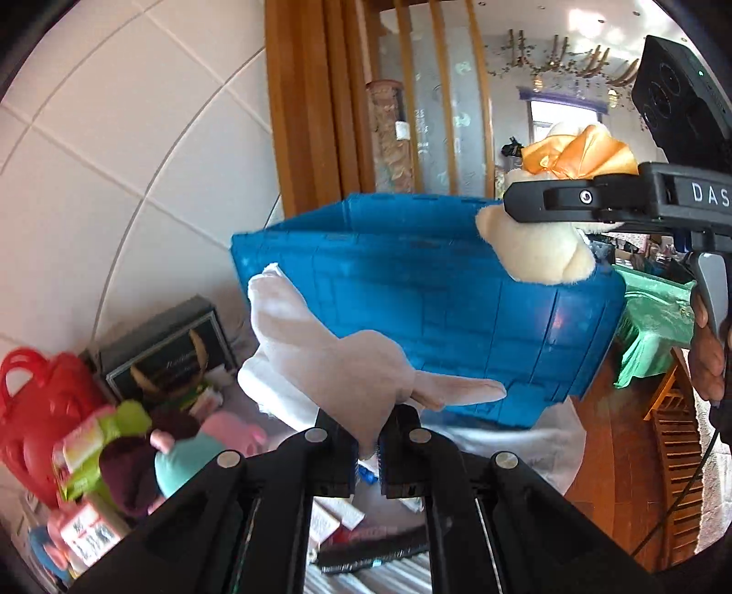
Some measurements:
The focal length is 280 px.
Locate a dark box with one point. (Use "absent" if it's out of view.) (169,347)
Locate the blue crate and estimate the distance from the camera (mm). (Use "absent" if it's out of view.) (458,311), 292 mm
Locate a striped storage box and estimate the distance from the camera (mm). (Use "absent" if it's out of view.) absent
